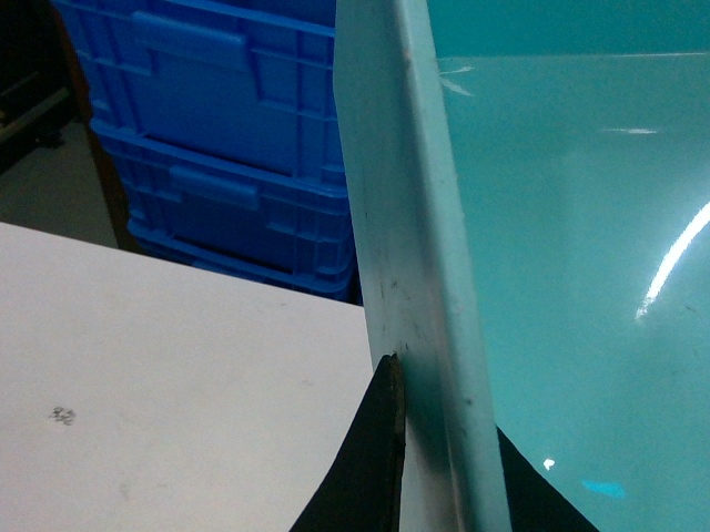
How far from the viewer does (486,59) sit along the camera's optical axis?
15.8 cm

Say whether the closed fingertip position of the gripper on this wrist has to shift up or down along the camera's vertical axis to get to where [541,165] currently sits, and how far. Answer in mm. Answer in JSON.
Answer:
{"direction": "up", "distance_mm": 62}

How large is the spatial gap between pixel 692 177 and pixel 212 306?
39.4 centimetres

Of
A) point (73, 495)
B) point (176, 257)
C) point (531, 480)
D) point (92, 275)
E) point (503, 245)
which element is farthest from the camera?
point (176, 257)

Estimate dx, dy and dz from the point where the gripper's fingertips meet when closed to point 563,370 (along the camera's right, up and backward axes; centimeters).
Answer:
(5.6, -0.9, -4.7)

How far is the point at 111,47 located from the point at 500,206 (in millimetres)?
457

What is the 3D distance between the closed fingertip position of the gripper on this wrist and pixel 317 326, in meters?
0.344

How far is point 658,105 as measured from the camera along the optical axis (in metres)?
0.175

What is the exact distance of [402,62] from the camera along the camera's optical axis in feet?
0.200

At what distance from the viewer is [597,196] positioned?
162 millimetres

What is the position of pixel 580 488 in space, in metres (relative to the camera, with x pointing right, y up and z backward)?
(0.069, -0.068, -0.142)

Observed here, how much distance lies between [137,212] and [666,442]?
630 millimetres

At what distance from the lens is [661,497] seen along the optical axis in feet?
0.482

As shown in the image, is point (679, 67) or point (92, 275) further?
point (92, 275)

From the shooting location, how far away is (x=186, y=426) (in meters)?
0.369

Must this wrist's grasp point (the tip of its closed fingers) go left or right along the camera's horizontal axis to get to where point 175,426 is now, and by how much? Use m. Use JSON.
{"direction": "left", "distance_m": 0.165}

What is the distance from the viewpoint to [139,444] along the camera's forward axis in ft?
1.168

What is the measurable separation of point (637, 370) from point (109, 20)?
0.505 m

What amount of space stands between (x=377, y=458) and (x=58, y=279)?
0.482 meters

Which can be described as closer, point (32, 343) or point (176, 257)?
point (32, 343)

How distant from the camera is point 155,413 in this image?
37.3 cm

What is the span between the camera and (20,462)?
0.335 metres

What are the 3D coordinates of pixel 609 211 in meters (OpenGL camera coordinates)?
(0.088, 0.024, -0.162)

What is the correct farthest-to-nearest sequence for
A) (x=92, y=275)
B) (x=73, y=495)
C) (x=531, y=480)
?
1. (x=92, y=275)
2. (x=73, y=495)
3. (x=531, y=480)

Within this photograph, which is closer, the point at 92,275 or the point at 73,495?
the point at 73,495

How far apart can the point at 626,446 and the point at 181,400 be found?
1.123ft

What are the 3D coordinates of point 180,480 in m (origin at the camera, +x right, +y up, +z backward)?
(-0.142, -0.157, -0.342)
